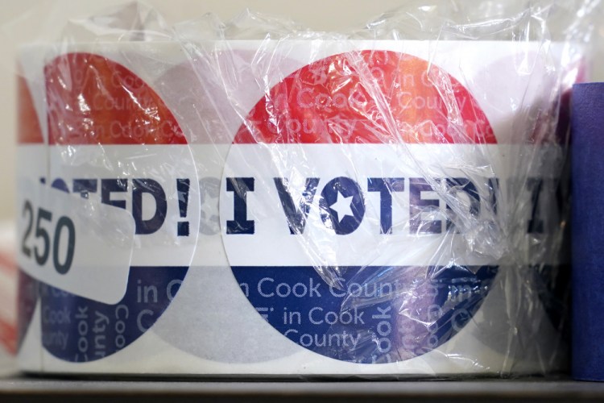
Measured across, the sticker @ (365, 205) comes to 5.1 cm.
The sticker @ (365, 205) sits 17.8 cm from the camera.
The range from the camera to the roll of stickers @ (292, 209) is 17.8 cm.
The span of the roll of stickers @ (292, 209) along its longest direction is 9.0 cm.
